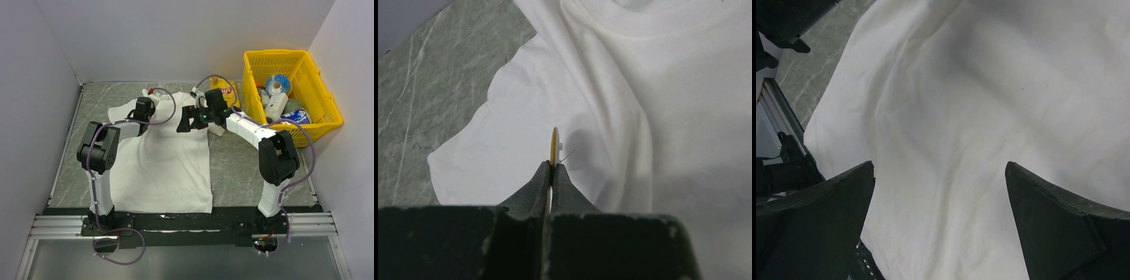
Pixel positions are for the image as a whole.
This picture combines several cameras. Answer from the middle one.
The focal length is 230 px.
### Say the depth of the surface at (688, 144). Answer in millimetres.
157 millimetres.

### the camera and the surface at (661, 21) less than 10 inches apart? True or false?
True.

